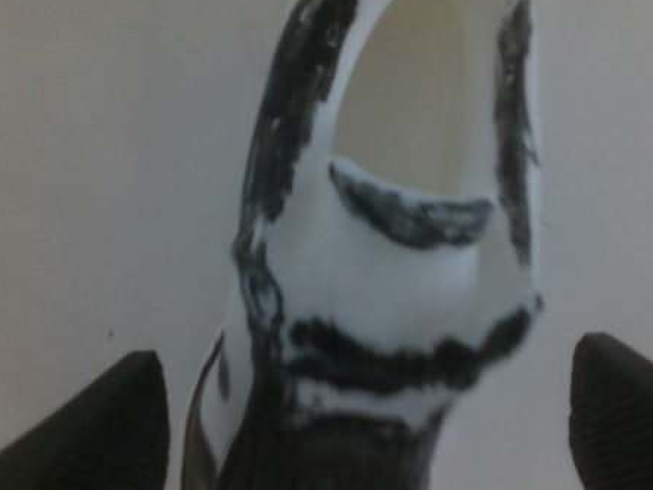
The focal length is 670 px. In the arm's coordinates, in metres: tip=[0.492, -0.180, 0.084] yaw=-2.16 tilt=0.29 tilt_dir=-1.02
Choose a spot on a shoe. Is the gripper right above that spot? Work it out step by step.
Shoe: at (381, 254)
Going straight down, the gripper lands at: (372, 398)
Gap right in the image ≈ 0.002 m
Gap up in the image ≈ 0.026 m
Image right, in the arm's axes = (cos(yaw), sin(yaw)) = (cos(-2.16), sin(-2.16)) = (-0.556, -0.831)
Image up, in the arm's axes = (-sin(yaw), cos(yaw)) = (0.831, -0.556)
Move = gap right * image right + gap up * image up = 0.002 * (-0.556, -0.831) + 0.026 * (0.831, -0.556) = (0.020, -0.016) m
New position = tip + move = (0.492, -0.180) + (0.020, -0.016) = (0.512, -0.196) m
Length of the move = sqrt(0.020^2 + (-0.016)^2) = 0.026 m
Lined up (within 0.02 m)? 0.026 >= 0.02, so no
